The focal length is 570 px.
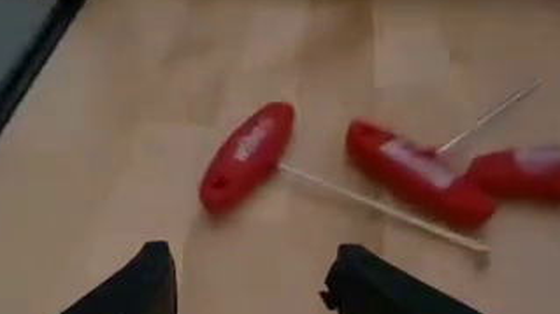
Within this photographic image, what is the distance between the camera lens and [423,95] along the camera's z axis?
1.092ft

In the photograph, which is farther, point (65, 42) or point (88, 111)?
point (65, 42)

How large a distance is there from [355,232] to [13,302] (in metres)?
0.152

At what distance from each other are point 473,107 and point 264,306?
0.554ft

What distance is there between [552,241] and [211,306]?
0.149 m

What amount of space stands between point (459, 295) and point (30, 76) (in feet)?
0.888

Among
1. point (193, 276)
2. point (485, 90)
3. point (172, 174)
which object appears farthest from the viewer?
point (485, 90)

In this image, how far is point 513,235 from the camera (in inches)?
10.33

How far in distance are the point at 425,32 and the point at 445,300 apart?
320mm

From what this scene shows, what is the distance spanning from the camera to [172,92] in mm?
334

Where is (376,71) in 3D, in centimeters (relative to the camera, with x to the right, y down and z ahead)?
(5.5, -5.1, 34.9)

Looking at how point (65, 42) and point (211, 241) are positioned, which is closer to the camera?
point (211, 241)

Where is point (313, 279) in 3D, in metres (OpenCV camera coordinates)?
(0.013, 0.051, 0.241)

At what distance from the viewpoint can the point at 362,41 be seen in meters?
0.373

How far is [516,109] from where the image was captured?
0.325m

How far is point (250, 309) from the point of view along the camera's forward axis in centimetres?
23.0

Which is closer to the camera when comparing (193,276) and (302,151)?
(193,276)

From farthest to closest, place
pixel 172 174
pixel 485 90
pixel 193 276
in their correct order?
1. pixel 485 90
2. pixel 172 174
3. pixel 193 276

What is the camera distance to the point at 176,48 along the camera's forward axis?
36.7 cm

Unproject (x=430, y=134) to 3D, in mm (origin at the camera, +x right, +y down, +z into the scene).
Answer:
(77, -12, 310)

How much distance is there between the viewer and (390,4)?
1.333ft

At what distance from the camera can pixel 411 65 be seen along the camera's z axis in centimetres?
35.4

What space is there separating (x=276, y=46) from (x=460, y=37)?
11.5cm
